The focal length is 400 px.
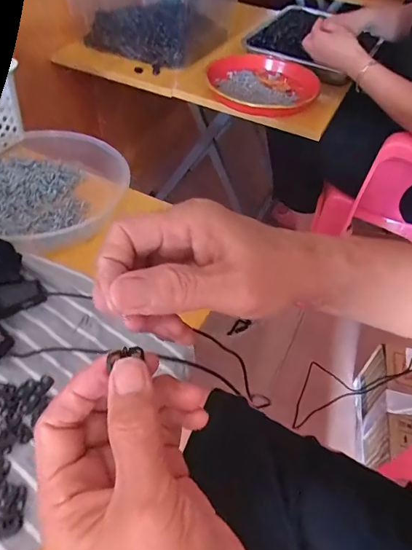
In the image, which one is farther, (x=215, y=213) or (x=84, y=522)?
(x=215, y=213)

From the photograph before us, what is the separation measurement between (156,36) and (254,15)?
0.37 meters

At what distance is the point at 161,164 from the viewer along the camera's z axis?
3.651 ft

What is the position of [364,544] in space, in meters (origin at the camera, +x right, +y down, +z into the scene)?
(0.139, 0.237, 0.358)

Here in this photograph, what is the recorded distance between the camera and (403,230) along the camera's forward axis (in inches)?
34.38

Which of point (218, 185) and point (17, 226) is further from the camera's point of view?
point (218, 185)

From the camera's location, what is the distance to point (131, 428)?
16.6 centimetres

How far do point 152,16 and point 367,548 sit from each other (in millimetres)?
966

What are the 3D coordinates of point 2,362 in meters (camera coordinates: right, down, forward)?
(-0.191, 0.082, 0.382)

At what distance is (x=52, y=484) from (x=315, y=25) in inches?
34.26

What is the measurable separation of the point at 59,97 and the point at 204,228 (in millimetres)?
1000

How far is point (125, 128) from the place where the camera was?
105.0cm

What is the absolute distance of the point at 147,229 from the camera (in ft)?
0.66

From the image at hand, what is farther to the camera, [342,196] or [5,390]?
[342,196]

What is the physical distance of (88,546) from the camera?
0.16m

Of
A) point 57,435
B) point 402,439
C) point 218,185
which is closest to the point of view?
point 57,435

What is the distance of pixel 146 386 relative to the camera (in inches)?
7.16

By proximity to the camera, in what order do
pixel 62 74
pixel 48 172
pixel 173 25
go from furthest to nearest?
pixel 62 74 → pixel 173 25 → pixel 48 172

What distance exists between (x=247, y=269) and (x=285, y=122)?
59.9cm

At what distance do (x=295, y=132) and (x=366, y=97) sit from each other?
14.9 cm

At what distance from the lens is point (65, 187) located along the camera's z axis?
554 millimetres

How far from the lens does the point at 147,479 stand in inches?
6.17

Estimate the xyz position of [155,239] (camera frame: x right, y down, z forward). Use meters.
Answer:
(-0.025, -0.018, 0.202)
